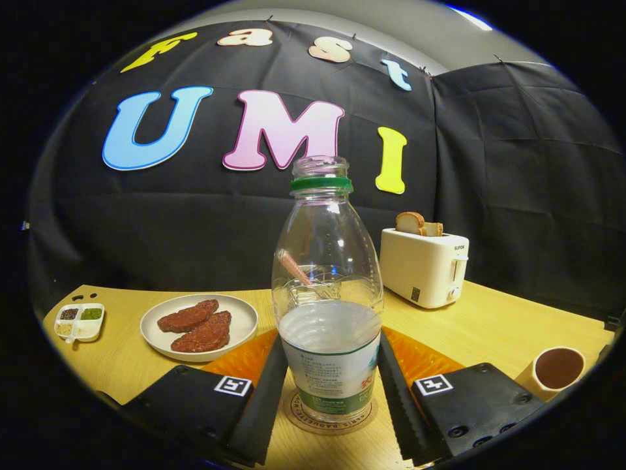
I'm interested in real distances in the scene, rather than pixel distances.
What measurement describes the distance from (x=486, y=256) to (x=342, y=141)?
0.798m

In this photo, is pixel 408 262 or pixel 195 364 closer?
pixel 195 364

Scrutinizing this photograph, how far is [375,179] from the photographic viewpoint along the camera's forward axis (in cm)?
67.3

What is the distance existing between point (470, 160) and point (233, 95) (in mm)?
1007

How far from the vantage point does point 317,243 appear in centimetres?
9.7

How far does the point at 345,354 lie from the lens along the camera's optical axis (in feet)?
0.296

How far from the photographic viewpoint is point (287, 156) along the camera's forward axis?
52.1 cm

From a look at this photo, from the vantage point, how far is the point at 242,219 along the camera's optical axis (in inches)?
19.12

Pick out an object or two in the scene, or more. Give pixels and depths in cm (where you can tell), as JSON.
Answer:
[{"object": "bottle", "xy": [328, 294], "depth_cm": 9.4}, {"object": "orange mat", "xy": [415, 359], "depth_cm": 8.4}, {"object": "desk", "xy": [487, 326], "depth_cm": 25.6}, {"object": "round coaster", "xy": [332, 427]}]

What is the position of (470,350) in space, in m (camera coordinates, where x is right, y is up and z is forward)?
(0.223, -0.192, 0.202)

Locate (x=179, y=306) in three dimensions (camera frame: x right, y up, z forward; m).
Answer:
(-0.249, -0.143, 0.316)

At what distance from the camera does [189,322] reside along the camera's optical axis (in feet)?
0.864

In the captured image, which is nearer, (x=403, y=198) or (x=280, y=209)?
(x=280, y=209)

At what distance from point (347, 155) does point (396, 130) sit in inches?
12.16

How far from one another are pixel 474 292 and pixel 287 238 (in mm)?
577

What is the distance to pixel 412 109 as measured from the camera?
753mm

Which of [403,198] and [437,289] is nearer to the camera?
[437,289]

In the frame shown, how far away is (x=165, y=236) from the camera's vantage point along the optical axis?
40.8 centimetres
